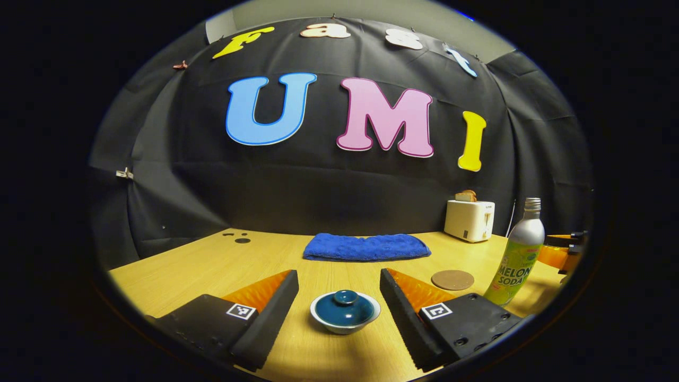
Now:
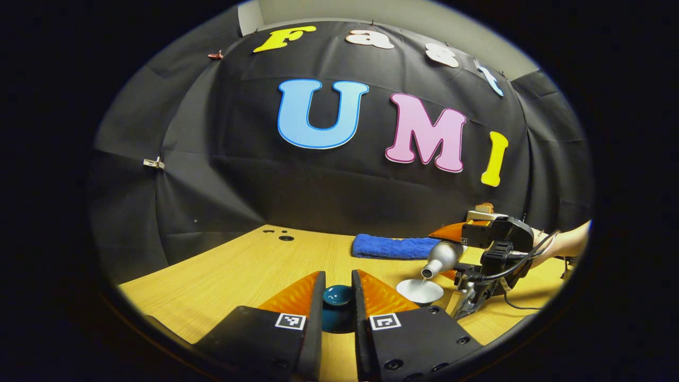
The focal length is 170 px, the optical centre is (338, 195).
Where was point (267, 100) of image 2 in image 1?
[218, 102]
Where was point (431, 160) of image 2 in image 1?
[393, 145]
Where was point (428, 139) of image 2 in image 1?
[387, 123]
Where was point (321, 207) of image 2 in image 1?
[275, 207]
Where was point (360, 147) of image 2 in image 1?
[311, 139]
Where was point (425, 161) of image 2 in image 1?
[386, 147]
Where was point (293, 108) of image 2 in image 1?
[240, 107]
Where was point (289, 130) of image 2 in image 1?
[236, 129]
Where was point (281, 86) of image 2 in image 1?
[231, 87]
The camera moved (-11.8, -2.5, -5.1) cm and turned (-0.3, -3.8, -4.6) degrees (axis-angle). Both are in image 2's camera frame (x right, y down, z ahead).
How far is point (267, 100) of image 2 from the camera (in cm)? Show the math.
In image 1: (218, 102)
Lens distortion: too large to triangulate
Depth ≈ 49.5 cm
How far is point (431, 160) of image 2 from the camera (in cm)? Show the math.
In image 1: (393, 145)
Lens distortion: too large to triangulate
Depth ≈ 56.6 cm
